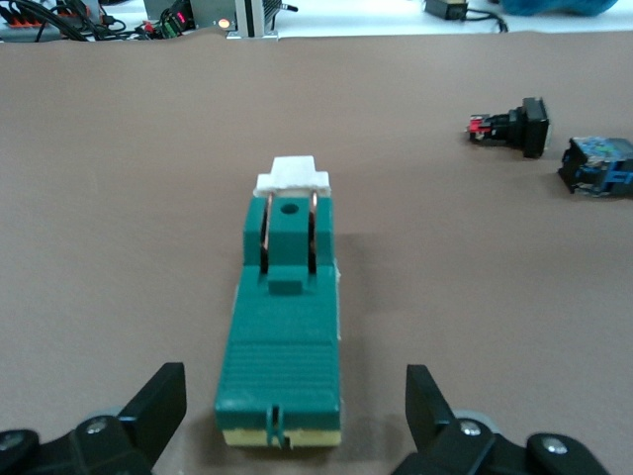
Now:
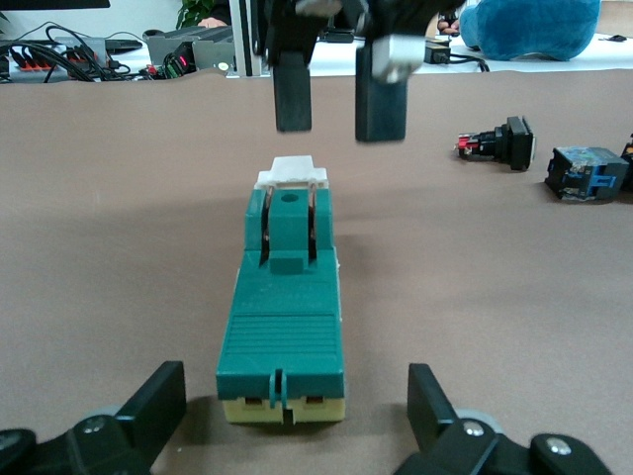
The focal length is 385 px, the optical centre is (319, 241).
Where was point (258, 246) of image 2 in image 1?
[257, 261]
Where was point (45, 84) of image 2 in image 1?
[37, 44]
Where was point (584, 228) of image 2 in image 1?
[594, 229]
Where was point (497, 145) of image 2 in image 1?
[511, 130]
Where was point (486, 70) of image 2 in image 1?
[505, 30]
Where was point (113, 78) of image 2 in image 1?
[107, 37]
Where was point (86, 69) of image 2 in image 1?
[79, 26]
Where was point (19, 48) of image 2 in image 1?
[6, 3]
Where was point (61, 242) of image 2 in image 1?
[60, 239]
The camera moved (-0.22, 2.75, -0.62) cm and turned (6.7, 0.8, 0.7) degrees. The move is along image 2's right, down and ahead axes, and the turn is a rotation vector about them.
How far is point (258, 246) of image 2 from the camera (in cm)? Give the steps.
Same point in image 1: (257, 261)
Lens distortion: small
With the camera's turn undone = (257, 261) rotated by (-6.7, -0.8, -0.7) degrees = (251, 308)
Shift in y = 308 - 246 = 62 px
Pixels from centre = 308 - 241 = 67 px
Depth = (focal length * move down - pixels from centre * move ahead) / shift = (385 * 2.75 - 67 * (-0.62)) / 62 = (1058.75 - (-41.54)) / 62 = 1100.29 / 62 = 17.7 cm
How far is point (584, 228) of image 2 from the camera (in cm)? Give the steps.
Same point in image 1: (594, 229)
Lens distortion: small
With the camera's turn undone = (594, 229) rotated by (-6.7, -0.8, -0.7) degrees = (587, 271)
Shift in y = 271 - 228 = 43 px
Pixels from centre = 271 - 241 = 30 px
Depth = (focal length * move down - pixels from centre * move ahead) / shift = (385 * 2.75 - 30 * (-0.62)) / 43 = (1058.75 - (-18.6)) / 43 = 1077.35 / 43 = 25.1 cm
